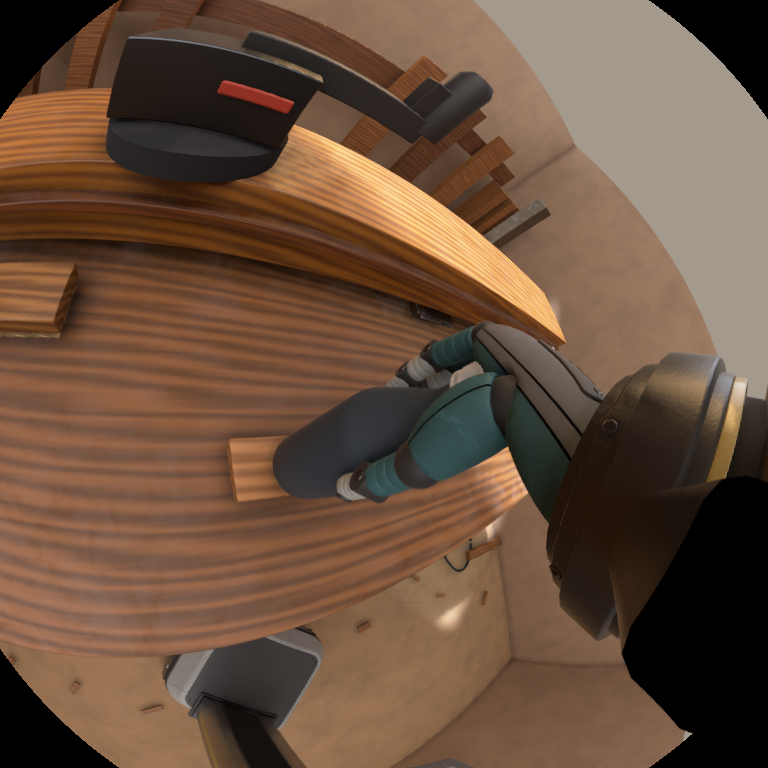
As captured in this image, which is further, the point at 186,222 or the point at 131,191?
the point at 186,222

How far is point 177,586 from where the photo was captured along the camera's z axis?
13.1 centimetres

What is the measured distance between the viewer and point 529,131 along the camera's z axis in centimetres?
110.0

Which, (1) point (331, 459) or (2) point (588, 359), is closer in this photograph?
(1) point (331, 459)

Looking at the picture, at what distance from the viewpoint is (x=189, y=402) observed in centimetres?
19.4

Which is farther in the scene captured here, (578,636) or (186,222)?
(578,636)

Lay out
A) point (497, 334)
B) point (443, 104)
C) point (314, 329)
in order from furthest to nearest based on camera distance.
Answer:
point (314, 329) > point (443, 104) > point (497, 334)

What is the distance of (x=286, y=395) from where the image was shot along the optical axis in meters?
0.256

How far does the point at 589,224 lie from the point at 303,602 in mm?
2059

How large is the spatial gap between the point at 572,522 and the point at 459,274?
381 mm

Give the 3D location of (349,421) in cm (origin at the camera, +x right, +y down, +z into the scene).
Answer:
(-1.6, 1.7, 13.0)

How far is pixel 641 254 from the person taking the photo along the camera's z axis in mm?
990

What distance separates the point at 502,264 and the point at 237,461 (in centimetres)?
62.4

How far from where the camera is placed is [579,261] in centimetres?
130.3

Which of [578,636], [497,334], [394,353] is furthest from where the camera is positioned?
[578,636]

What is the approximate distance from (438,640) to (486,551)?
65.3 cm

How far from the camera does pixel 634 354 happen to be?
3.564 ft

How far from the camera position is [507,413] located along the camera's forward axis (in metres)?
0.071

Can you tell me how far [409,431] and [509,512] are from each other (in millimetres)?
1920

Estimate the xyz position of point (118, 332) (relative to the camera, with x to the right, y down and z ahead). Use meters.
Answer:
(-0.229, -0.044, 0.162)

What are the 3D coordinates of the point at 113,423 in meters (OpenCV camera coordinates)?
(-0.208, 0.030, 0.144)

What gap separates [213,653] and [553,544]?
925 millimetres

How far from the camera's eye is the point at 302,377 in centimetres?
27.4
